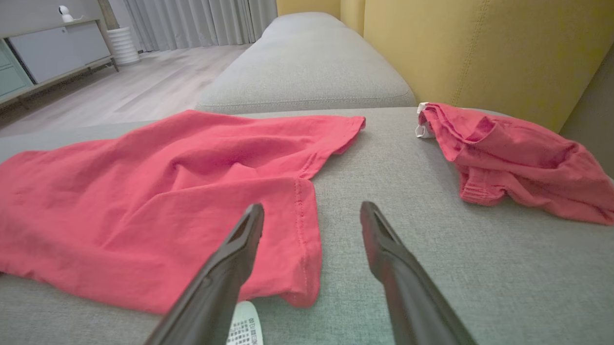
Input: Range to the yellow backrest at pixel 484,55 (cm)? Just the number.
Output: 45.8
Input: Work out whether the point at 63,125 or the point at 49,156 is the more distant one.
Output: point at 63,125
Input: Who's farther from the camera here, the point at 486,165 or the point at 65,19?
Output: point at 65,19
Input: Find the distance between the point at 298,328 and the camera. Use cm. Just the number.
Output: 13.4
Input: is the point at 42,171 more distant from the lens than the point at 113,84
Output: nope
